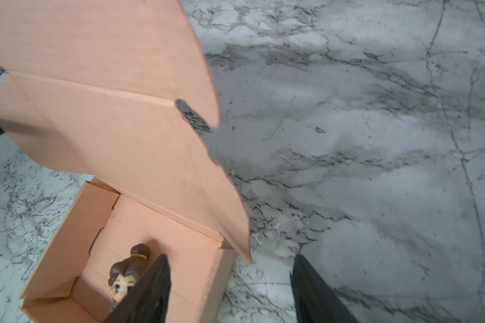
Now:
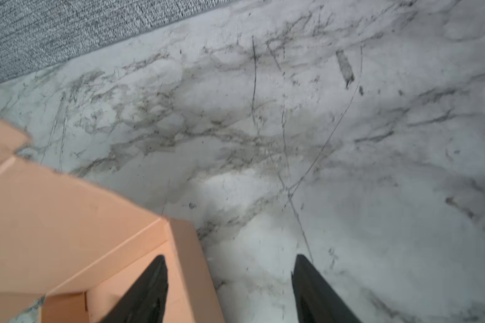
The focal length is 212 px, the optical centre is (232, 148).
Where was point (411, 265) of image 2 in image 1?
out of view
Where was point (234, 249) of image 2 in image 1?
[365, 191]
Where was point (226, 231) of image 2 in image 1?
[359, 169]
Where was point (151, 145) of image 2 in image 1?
[277, 57]
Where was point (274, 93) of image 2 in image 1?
[466, 44]
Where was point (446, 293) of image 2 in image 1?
out of view
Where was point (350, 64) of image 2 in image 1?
out of view
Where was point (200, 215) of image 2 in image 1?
[327, 143]
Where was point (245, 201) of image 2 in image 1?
[395, 148]
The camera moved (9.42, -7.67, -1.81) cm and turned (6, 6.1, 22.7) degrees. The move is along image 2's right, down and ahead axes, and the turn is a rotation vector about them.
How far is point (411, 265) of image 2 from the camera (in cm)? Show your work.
In image 1: out of view, so can't triangulate
Depth ≈ 14.8 cm
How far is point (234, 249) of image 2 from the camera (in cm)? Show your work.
In image 1: (365, 191)
Lens distortion: small, but non-square pixels can throw off triangulation
Depth ≈ 19.5 cm
